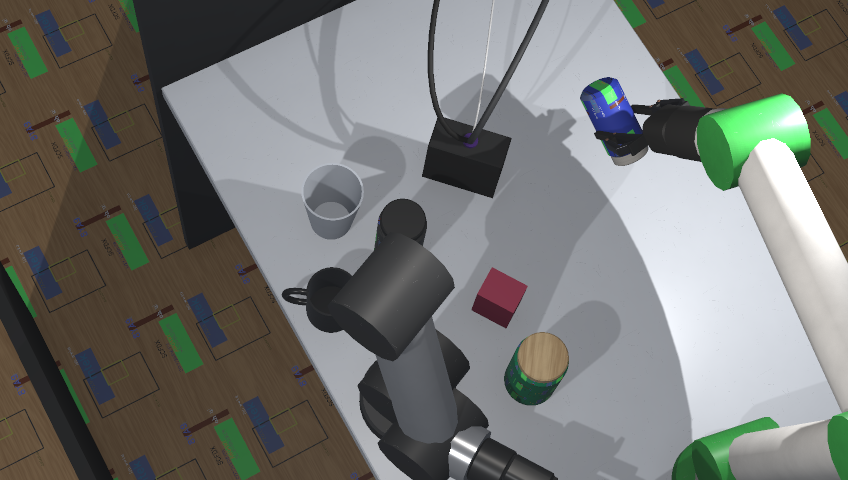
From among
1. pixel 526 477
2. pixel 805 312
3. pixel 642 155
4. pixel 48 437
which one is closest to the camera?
pixel 805 312

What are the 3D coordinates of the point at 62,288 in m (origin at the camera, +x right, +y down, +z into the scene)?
(-0.734, 0.098, 2.847)

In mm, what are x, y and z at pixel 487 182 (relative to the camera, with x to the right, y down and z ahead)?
(98, -88, 2157)

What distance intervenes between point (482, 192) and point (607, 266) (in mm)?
226

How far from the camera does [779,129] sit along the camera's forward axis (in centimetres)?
172.4

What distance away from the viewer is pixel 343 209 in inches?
85.65

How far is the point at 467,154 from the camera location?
2099 mm

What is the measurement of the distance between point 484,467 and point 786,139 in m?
0.60

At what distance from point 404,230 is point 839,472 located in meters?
0.75

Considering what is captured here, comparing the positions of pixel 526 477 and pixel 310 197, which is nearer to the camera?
pixel 526 477

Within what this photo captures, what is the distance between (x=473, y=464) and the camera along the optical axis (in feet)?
6.33

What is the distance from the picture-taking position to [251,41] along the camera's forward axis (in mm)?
2249

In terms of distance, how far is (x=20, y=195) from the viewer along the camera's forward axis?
2911 mm

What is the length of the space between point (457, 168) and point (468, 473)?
0.48m

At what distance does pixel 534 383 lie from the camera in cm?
198.3

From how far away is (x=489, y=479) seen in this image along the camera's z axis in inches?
75.77

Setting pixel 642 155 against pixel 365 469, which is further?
pixel 365 469
